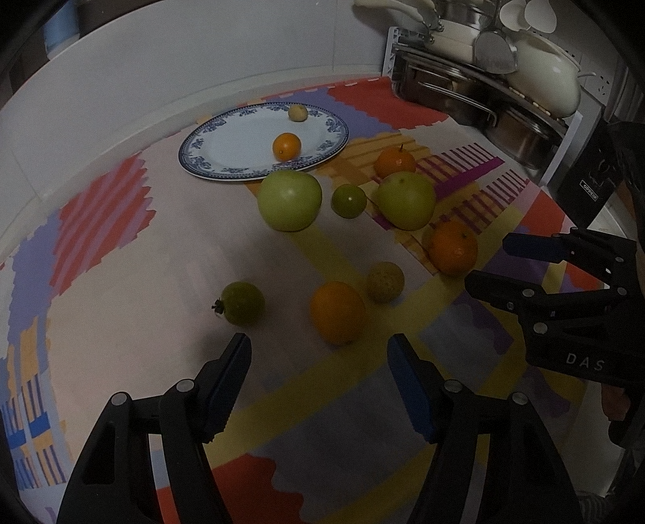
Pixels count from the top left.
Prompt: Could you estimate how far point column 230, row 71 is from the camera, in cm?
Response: The estimated depth of point column 230, row 71 from the camera is 27.9 cm.

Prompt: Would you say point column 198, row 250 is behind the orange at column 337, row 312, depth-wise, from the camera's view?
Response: yes

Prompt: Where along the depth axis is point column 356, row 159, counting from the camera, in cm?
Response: Relative to the camera, point column 356, row 159 sits at a depth of 26.2 cm.

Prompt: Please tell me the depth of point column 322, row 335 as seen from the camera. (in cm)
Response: The distance between the lens and point column 322, row 335 is 14.3 cm.

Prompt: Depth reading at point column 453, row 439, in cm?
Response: The distance from the camera to point column 453, row 439 is 4.8 cm.

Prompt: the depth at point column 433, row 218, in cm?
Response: In camera coordinates, point column 433, row 218 has a depth of 21.6 cm.

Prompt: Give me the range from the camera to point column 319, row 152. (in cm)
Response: Seen from the camera, point column 319, row 152 lies at a depth of 24.9 cm.

